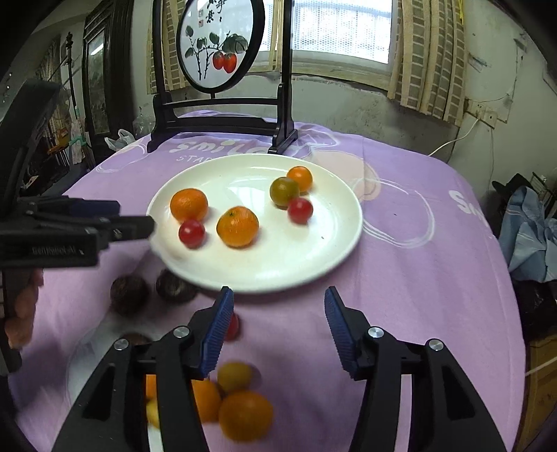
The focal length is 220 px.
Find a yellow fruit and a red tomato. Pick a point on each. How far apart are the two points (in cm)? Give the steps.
Yellow fruit: pixel (233, 376), depth ≈ 12.8 cm
Red tomato: pixel (192, 231), depth ≈ 20.5 cm
Difference in the image plane ≈ 11.9 cm
Depth difference = 20.5 − 12.8 = 7.7 cm
Straight-line distance = √(difference in the image plane² + depth difference²) = √(11.9² + 7.7²) = 14.2 cm
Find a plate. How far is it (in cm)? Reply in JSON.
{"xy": [289, 255], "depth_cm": 22.3}
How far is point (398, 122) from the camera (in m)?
0.782
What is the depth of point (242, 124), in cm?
42.1
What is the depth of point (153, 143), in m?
0.451
